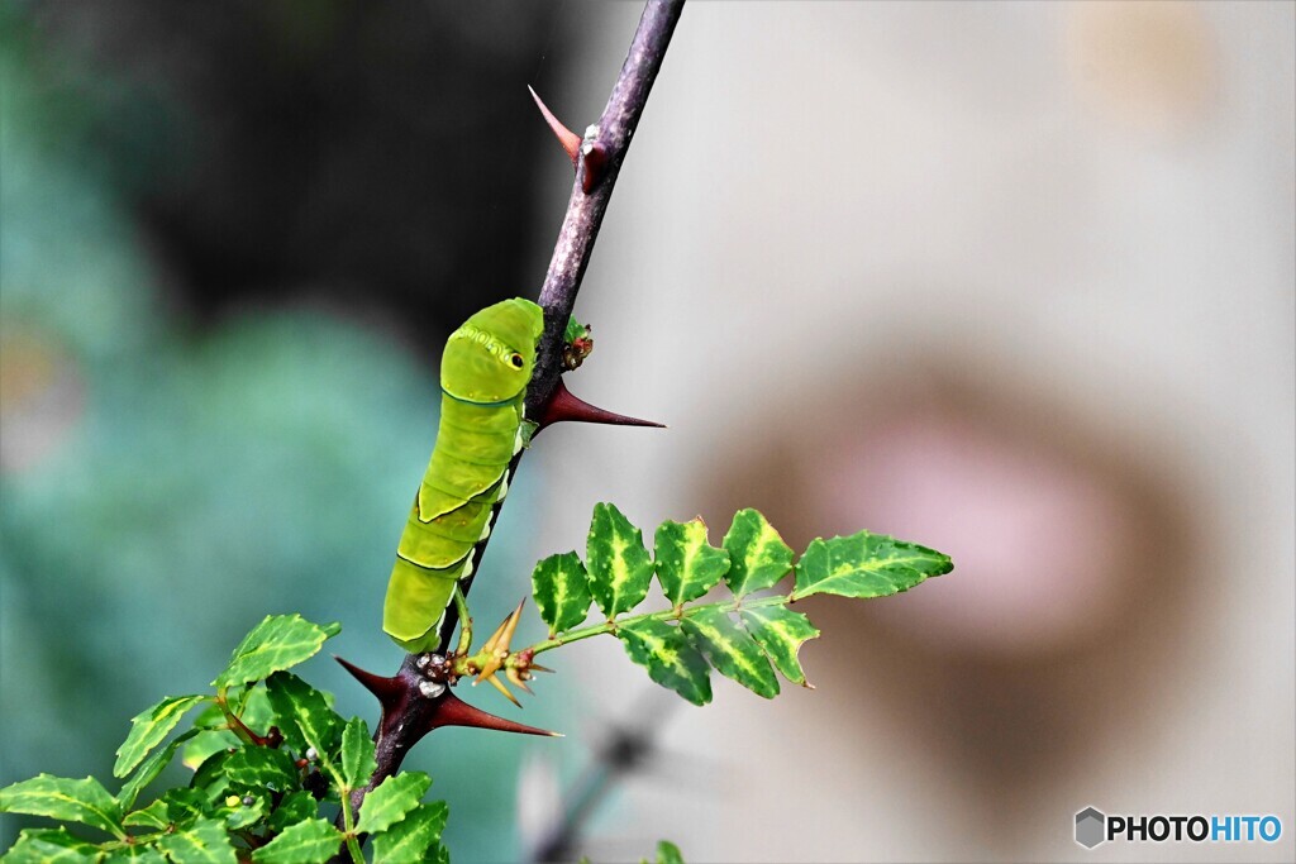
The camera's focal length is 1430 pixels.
For real, which is bigger: the brown thorn at (x=582, y=413) or the caterpillar body segment? Format: JSON
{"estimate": "caterpillar body segment"}

Ignore everything else; how wide is the caterpillar body segment, in inches? Format: JSON
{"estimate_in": 0.3}

Estimate the physical length of the leaf stem at (x=657, y=616) from the picture. Answer in inches. Format: JSON
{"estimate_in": 1.2}

